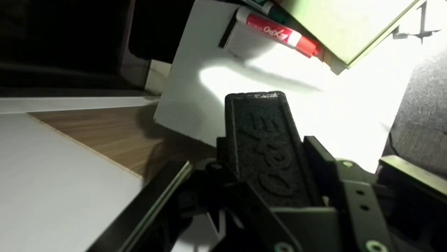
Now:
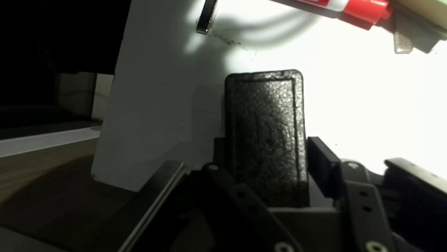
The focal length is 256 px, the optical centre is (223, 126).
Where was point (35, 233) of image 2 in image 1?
[109, 158]
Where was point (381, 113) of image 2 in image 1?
[309, 105]
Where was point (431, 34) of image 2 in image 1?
[340, 65]
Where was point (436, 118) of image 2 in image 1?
[336, 111]
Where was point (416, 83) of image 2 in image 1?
[329, 91]
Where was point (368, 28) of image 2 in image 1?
[309, 57]
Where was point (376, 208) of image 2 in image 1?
on the gripper
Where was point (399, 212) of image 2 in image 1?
on the gripper
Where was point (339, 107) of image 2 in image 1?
[287, 99]
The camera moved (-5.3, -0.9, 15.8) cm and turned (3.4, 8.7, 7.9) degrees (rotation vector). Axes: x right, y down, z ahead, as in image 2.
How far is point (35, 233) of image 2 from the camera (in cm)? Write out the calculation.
Same point in image 1: (109, 158)
Lens distortion: small
Without the rotation = (109, 158) rotated by (-3.4, -8.7, -7.9) degrees = (64, 197)
Shift in y = 197 - 233 = -36 px
Pixels from centre = 197 - 126 = 71 px
Depth = (focal length × move down - pixels from centre × move ahead) / shift = (256 × (-0.9) - 71 × 15.8) / (-36) = (-230.4 - 1121.8) / (-36) = -1352.2 / (-36) = 37.6 cm
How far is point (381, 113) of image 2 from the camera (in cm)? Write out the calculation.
Same point in image 1: (309, 105)
Lens distortion: small
Without the rotation = (309, 105) rotated by (-3.4, -8.7, -7.9) degrees = (265, 112)
Shift in x = 265 - 381 = -116 px
Pixels from centre = 265 - 223 = 42 px
Depth = (focal length × move right - pixels from centre × move ahead) / shift = (256 × (-5.3) - 42 × 15.8) / (-116) = (-1356.8 - 663.6) / (-116) = -2020.4 / (-116) = 17.4 cm
